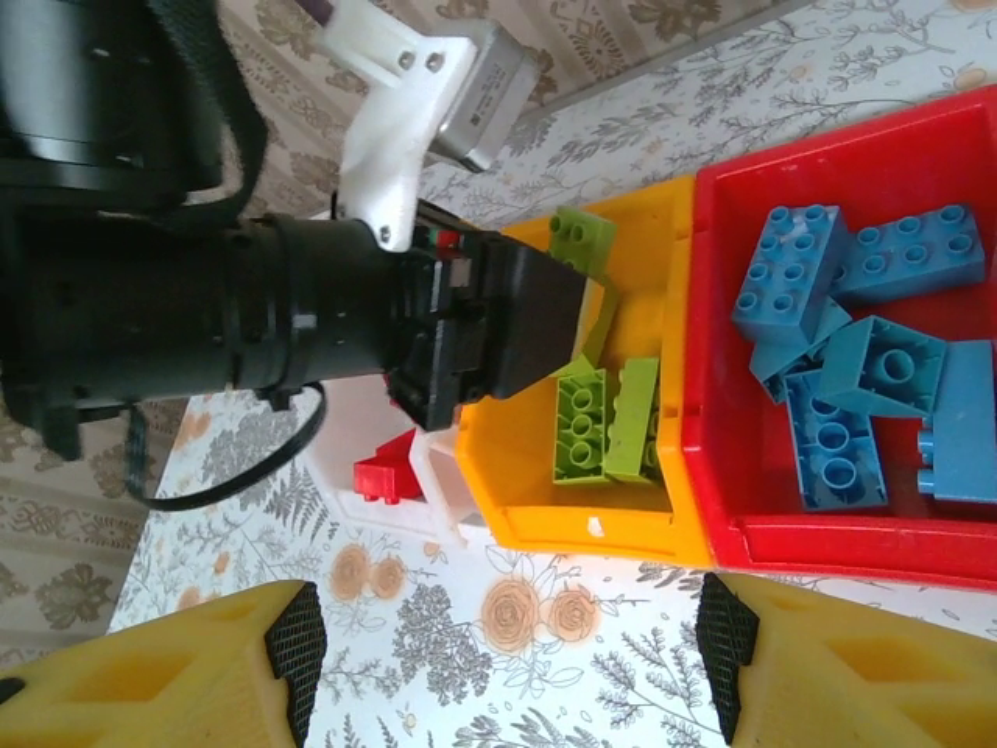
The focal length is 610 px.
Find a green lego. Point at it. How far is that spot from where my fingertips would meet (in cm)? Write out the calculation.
Where the fingertips would meet: at (510, 605), depth ≈ 9.3 cm
Green lego: at (631, 458), depth ≈ 30.4 cm
Ahead = object depth - fingertip depth = 30.4 - 9.3 = 21.1 cm
Right of the fingertips ≈ 6.3 cm
Down from the fingertips ≈ 0.7 cm
Straight-line distance = √(ahead² + right² + down²) = √(21.1² + 6.3² + 0.7²) = 22.0 cm
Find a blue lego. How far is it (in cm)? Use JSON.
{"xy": [957, 443], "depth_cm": 22.6}
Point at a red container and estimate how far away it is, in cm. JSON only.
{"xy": [919, 159], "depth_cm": 25.1}
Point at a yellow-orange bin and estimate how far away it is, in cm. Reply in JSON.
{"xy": [634, 521], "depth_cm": 28.0}
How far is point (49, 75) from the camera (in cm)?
13.6
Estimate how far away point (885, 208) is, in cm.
27.9
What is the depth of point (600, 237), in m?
0.267
